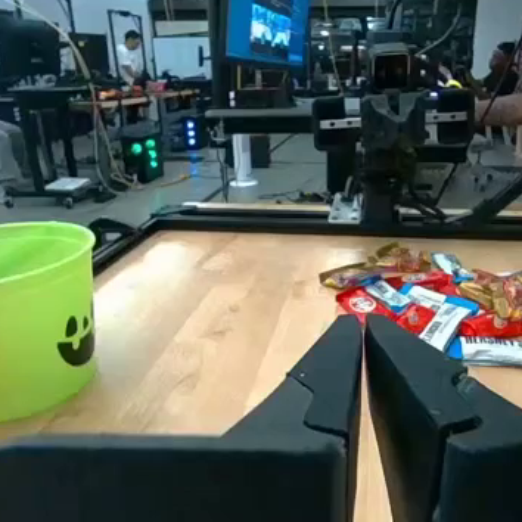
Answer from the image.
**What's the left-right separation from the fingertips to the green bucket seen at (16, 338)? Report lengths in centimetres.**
That's 21.9 centimetres left.

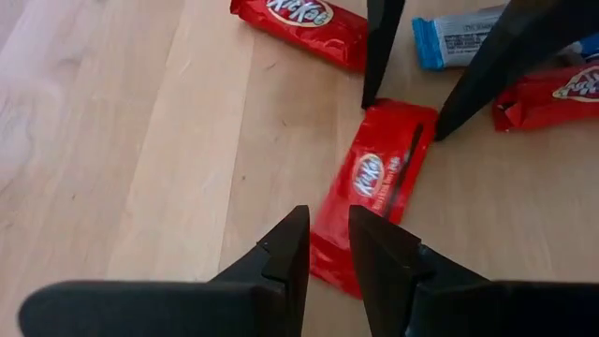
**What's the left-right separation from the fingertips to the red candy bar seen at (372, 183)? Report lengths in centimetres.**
That's 2.0 centimetres right.

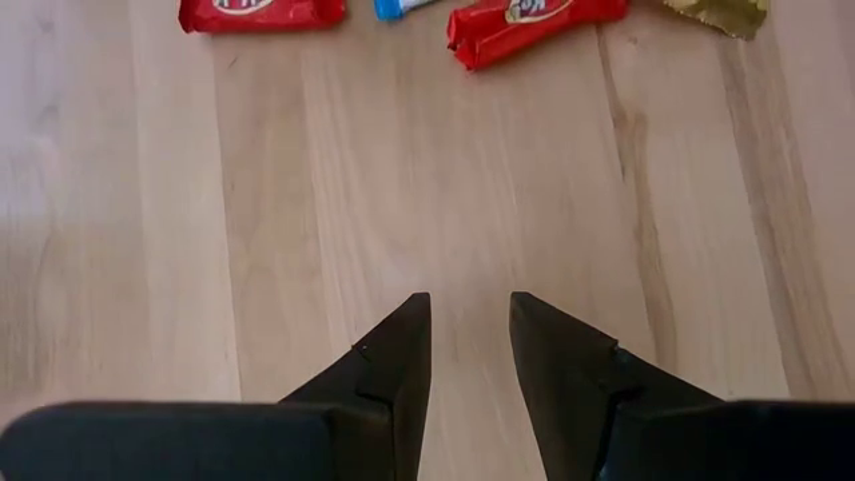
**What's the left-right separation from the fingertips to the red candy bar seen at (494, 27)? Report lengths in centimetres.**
That's 1.7 centimetres right.

